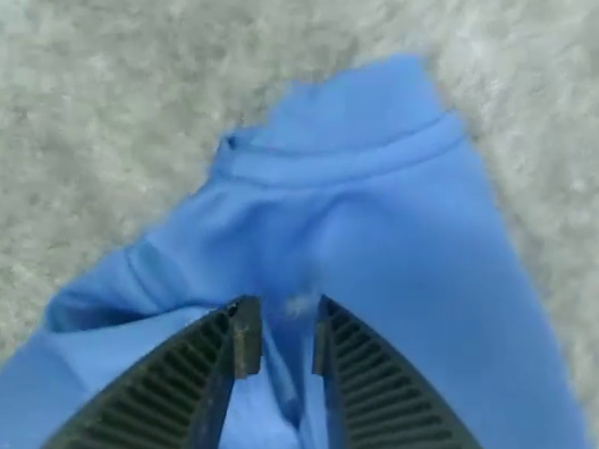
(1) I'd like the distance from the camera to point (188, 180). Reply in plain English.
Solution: Point (188, 180) has a depth from the camera of 145 mm.
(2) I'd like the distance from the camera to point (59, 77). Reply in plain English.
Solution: Point (59, 77) has a depth from the camera of 133 mm.
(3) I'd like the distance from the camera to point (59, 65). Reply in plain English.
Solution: Point (59, 65) has a depth from the camera of 132 mm.
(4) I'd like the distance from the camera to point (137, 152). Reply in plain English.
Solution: Point (137, 152) has a depth from the camera of 141 mm.
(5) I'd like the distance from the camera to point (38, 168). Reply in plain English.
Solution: Point (38, 168) has a depth from the camera of 141 mm.
